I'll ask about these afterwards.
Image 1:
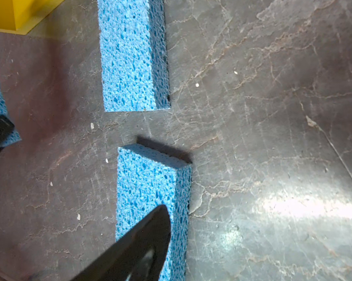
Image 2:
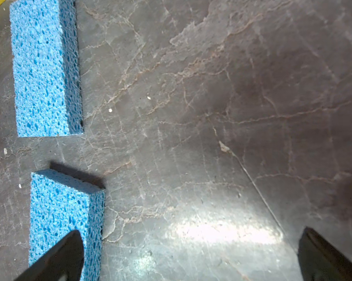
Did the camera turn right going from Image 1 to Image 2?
Yes
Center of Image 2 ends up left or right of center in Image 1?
Right
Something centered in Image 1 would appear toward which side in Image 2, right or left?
Left
